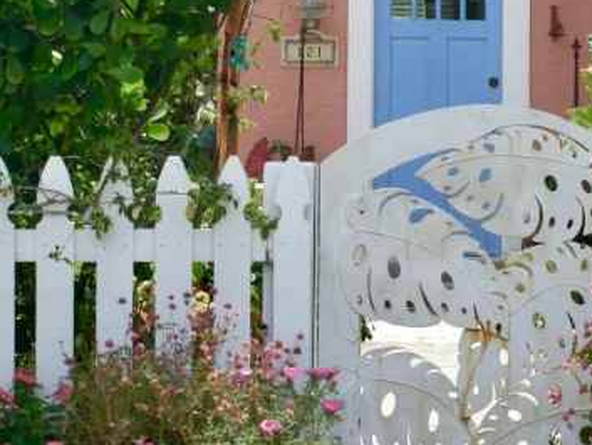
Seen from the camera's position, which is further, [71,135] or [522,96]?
[522,96]

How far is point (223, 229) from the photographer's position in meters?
4.91

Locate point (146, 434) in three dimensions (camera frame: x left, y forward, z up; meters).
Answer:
(0.42, 4.59, -0.60)

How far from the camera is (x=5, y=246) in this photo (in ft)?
16.1

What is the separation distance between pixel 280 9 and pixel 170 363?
631 centimetres

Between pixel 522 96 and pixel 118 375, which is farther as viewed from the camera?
pixel 522 96

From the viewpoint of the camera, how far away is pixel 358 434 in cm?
502

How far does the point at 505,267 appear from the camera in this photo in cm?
498

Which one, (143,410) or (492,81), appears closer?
(143,410)

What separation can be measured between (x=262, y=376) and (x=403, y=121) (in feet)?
3.23

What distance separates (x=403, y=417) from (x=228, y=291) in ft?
2.25

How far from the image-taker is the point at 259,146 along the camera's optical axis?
1097cm

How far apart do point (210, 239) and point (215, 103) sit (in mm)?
803

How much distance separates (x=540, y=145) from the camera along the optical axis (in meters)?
4.99

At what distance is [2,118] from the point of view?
194 inches

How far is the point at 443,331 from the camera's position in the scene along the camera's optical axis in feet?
29.9

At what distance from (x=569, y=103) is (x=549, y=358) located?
6210mm

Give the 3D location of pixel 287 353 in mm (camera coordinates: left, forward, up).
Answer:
(22, 4837, -398)

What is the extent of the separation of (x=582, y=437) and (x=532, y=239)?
0.65 m

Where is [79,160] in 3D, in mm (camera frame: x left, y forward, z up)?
(684, 5094, 201)

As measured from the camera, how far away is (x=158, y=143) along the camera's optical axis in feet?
17.9
